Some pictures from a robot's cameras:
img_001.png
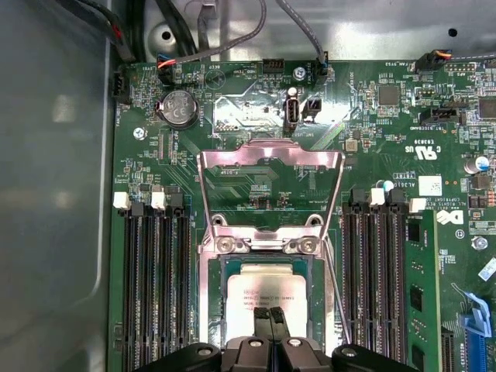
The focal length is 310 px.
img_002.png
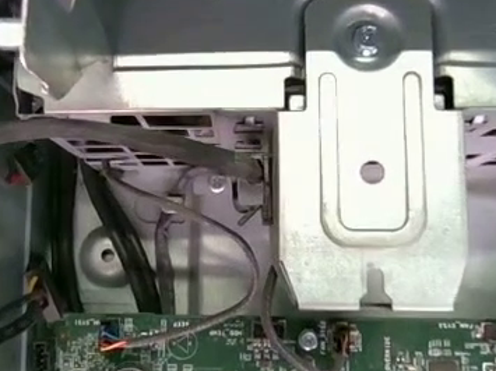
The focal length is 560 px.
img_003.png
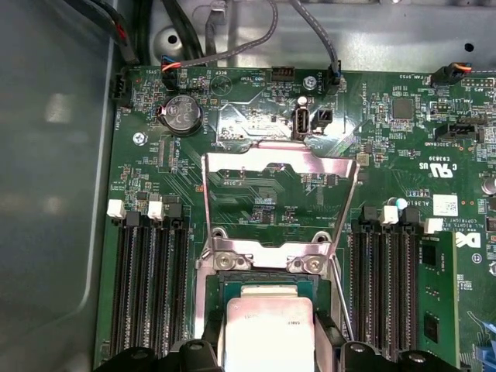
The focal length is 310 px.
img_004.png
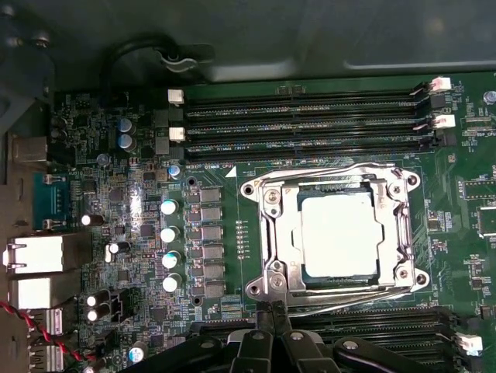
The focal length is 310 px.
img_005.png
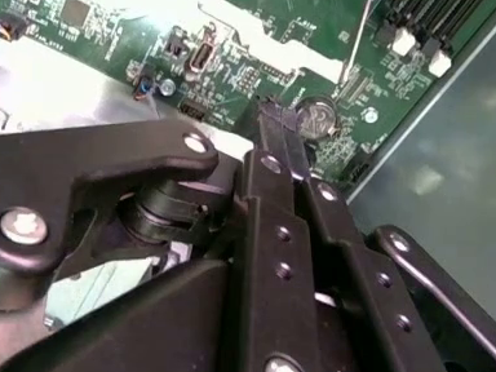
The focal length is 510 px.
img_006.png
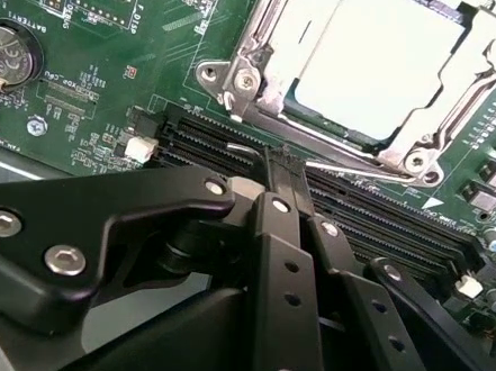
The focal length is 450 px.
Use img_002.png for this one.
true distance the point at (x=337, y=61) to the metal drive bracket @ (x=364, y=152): 2.4 centimeters
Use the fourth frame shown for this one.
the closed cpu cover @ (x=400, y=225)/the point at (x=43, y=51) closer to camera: The point at (x=43, y=51)
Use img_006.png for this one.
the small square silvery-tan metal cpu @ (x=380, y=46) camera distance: 14.3 centimeters
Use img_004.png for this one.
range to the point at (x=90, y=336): 16.7 centimeters
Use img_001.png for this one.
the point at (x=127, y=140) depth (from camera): 18.2 centimeters
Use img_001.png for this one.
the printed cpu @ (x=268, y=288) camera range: 16.7 centimeters
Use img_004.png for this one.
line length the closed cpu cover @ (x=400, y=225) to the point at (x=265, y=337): 10.5 centimeters
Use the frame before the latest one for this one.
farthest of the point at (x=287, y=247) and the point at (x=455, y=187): The point at (x=455, y=187)
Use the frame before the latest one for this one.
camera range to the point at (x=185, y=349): 7.1 centimeters
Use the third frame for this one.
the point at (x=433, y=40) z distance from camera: 18.9 centimeters
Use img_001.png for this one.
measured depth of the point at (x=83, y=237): 15.7 centimeters
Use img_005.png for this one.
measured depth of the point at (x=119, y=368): 6.4 centimeters
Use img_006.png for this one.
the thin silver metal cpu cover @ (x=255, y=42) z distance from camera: 14.5 centimeters
